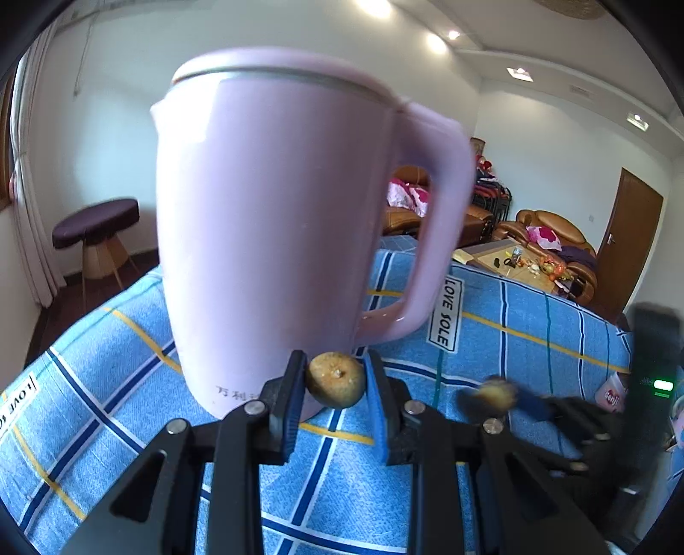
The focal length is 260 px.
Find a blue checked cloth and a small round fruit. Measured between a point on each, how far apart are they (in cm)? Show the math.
Blue checked cloth: pixel (535, 325), depth ≈ 25.2 cm
Small round fruit: pixel (337, 379), depth ≈ 10.1 cm
Gap in the image plane ≈ 24.7 cm
Depth gap = 25.2 - 10.1 = 15.1 cm
Total distance = sqrt(gap in the image plane^2 + depth gap^2) = sqrt(24.7^2 + 15.1^2) = 28.9 cm
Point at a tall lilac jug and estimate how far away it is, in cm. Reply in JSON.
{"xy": [265, 222], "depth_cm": 9.1}
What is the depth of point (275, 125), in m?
0.072
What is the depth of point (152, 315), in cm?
20.0
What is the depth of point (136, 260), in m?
1.462
